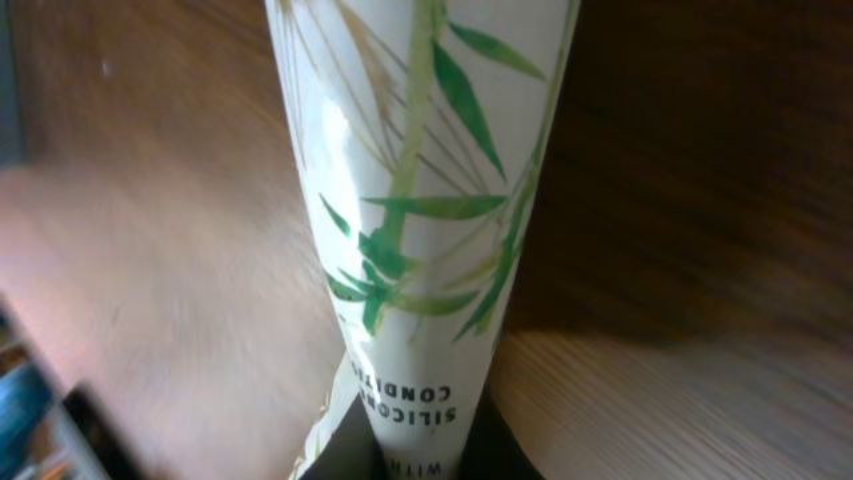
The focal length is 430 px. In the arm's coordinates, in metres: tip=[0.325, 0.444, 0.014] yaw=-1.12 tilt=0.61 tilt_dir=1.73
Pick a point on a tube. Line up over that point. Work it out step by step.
Tube: pixel (421, 79)
Going straight down, the gripper lands at: (470, 353)
Gap right in the image: about 0.016 m (measured parallel to the ground, though from here the point appears left of the landing spot)
Gap up in the image: about 0.063 m
Image right, in the arm's axes = (cos(yaw), sin(yaw)) = (cos(-1.12), sin(-1.12)) = (0.436, -0.900)
Image up, in the arm's axes = (-sin(yaw), cos(yaw)) = (0.900, 0.436)
Move = gap right * image right + gap up * image up = 0.016 * (0.436, -0.900) + 0.063 * (0.900, 0.436) = (0.064, 0.013) m
Target = tip + move = (0.325, 0.444) + (0.064, 0.013) = (0.389, 0.457) m
Length of the move = sqrt(0.064^2 + 0.013^2) = 0.065 m
Already lined up (within 0.02 m)? 0.065 >= 0.02, so no
